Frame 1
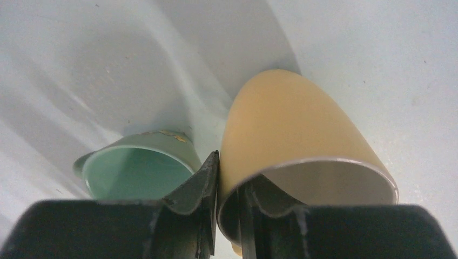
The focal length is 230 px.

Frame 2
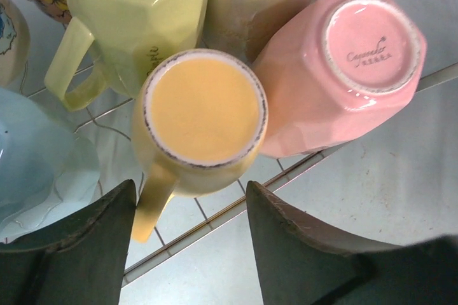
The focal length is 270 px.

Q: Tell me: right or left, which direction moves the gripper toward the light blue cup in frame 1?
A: Left.
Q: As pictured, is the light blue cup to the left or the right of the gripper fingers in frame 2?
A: Left.
